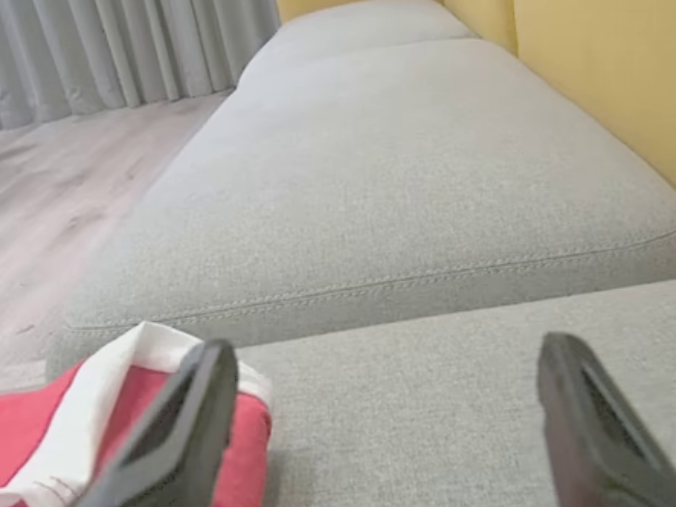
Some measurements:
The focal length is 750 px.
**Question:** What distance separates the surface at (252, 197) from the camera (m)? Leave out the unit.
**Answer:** 0.707

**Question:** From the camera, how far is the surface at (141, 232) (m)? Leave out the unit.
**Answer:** 0.705

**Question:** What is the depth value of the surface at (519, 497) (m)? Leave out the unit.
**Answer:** 0.258

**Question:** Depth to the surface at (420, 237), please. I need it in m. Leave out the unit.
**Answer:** 0.588

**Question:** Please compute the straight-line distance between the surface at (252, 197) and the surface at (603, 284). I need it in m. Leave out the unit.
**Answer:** 0.325

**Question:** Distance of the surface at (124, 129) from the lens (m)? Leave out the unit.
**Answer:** 3.120

